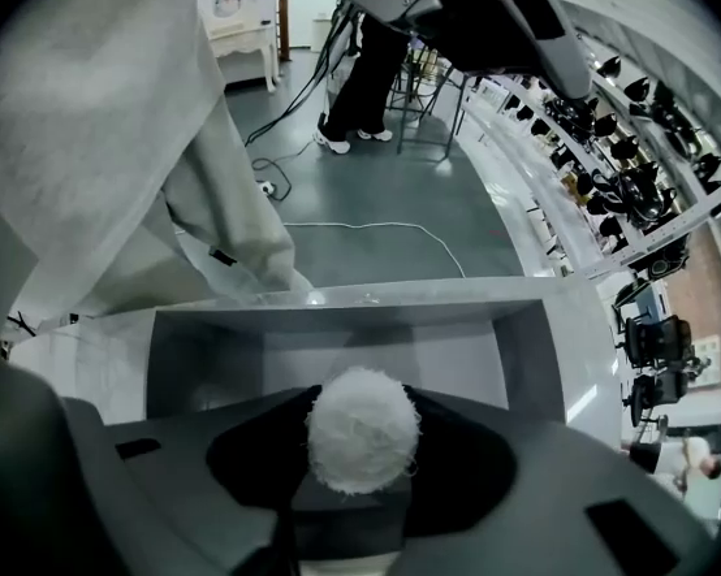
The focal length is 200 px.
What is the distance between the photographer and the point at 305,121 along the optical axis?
4.649 ft

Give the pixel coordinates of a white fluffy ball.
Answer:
(362, 429)

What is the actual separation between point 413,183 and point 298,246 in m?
0.873

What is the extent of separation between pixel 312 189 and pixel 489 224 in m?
1.217

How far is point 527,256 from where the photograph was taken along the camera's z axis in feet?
4.356

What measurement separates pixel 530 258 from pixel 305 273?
5.695ft

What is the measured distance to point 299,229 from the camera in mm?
1036

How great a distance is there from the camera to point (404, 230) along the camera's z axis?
109.4cm

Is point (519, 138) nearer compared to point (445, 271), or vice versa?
point (445, 271)

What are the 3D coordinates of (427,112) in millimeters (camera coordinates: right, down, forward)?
(656, -1745, 1520)

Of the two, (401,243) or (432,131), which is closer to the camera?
(401,243)

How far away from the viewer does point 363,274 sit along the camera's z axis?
0.987 meters

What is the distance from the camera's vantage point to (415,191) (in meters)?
1.210

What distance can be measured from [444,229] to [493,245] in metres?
0.375

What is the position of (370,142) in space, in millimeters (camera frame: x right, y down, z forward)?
(75, -1154, 1356)

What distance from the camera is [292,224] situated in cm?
104.1

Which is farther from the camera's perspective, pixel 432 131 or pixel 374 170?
pixel 432 131

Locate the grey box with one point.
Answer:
(340, 346)

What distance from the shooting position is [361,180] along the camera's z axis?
1199mm
